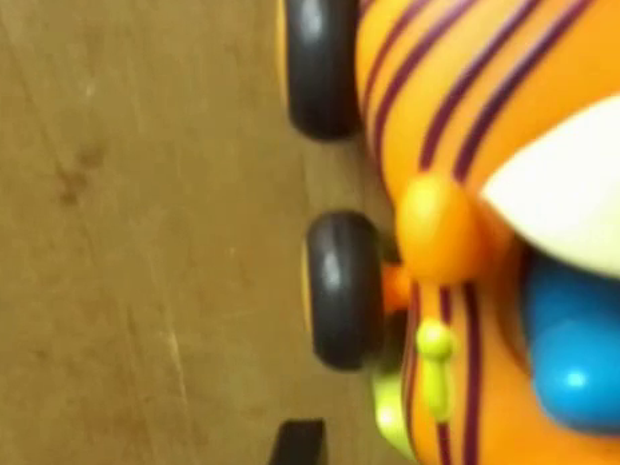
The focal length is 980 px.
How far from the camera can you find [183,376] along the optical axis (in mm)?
197

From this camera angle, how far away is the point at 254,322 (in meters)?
0.193

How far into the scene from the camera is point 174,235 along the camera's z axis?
0.186m

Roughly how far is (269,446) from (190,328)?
0.032 meters

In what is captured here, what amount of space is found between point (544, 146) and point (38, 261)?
10.6cm

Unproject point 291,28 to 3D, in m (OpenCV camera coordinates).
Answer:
(-0.002, -0.028, 0.143)

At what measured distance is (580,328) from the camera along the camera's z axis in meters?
0.122

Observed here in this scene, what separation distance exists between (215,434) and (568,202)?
4.38 inches

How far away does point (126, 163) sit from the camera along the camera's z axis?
18.0 centimetres

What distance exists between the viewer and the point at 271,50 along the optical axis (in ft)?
0.569

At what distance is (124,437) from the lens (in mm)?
202

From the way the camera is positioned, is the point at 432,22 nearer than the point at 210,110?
Yes

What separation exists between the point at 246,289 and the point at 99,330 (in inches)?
1.16

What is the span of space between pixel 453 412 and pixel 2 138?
0.094 meters

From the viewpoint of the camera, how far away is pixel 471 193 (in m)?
0.120

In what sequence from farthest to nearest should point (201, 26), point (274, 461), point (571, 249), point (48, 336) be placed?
point (48, 336) > point (201, 26) > point (274, 461) > point (571, 249)

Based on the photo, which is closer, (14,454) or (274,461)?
(274,461)

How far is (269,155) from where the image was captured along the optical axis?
0.180 meters

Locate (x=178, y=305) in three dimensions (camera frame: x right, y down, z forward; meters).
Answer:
(-0.025, 0.014, 0.191)

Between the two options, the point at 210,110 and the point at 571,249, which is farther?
the point at 210,110

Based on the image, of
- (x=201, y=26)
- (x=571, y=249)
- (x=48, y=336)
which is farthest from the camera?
(x=48, y=336)

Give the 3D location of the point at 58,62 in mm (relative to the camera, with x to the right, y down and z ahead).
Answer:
(-42, -28, 174)

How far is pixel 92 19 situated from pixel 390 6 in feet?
0.210
